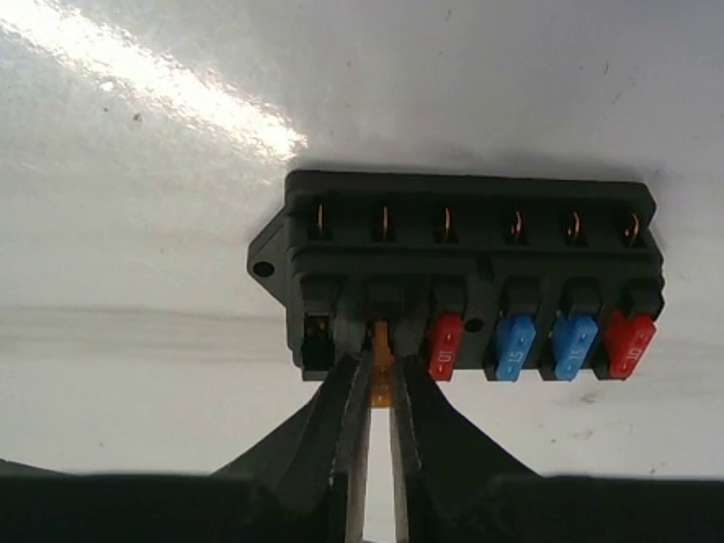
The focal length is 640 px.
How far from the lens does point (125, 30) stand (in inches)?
5.40

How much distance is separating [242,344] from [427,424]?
11.5cm

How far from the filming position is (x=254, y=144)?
156 mm

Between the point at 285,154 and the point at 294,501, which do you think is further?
the point at 285,154

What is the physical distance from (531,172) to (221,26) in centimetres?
8.1

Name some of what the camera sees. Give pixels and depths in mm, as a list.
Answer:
- orange fuse (381, 344): 148 mm

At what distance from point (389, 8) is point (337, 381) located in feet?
0.254

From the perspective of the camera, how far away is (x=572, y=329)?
0.495 ft

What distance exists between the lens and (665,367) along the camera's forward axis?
0.216m

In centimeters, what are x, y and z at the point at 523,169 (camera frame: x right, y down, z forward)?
(4.1, -2.6, 16.2)

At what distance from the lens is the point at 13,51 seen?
0.459 ft

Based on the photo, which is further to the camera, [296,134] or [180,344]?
[180,344]

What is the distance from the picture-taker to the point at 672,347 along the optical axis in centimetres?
20.9

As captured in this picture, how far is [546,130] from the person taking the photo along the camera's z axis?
0.506 ft

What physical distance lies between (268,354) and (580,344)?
99mm

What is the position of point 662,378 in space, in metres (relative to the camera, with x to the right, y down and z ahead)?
(0.106, 0.038, 0.220)

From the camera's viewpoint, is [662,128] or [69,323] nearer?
[662,128]

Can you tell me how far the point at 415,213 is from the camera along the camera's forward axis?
0.159 m
